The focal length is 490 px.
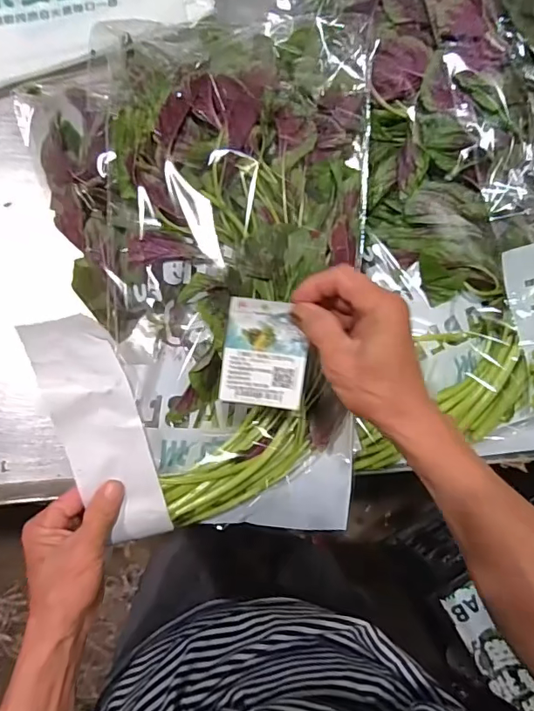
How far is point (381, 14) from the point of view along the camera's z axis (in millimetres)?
442

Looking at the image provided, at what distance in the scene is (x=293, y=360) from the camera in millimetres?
364

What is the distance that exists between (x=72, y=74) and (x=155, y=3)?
11.4 centimetres

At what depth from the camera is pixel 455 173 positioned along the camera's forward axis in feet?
1.435

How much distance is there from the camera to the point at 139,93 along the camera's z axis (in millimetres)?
413

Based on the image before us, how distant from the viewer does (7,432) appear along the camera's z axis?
1.556 ft

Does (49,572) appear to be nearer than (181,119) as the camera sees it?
Yes

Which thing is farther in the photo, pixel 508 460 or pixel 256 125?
pixel 508 460

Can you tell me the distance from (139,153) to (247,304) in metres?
0.169

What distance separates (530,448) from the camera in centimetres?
48.8

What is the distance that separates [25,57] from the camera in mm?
488

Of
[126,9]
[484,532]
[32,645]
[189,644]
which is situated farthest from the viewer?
[126,9]

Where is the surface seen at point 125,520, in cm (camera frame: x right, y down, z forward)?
(-11.7, 13.6, 40.2)

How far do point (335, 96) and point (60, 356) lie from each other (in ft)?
1.076

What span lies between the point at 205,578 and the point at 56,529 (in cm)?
20.0

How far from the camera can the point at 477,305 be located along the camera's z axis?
470 millimetres

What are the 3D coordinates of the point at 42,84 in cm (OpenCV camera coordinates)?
(-22.0, -26.7, 48.0)

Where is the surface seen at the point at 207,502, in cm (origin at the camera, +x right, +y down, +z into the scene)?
(-5.3, 13.0, 43.2)

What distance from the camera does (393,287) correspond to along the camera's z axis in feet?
1.567

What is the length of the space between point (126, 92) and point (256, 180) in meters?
0.136

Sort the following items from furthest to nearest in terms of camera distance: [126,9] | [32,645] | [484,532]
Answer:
1. [126,9]
2. [32,645]
3. [484,532]

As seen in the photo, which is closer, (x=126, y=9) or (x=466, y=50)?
(x=466, y=50)

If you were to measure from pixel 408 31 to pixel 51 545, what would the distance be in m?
0.522
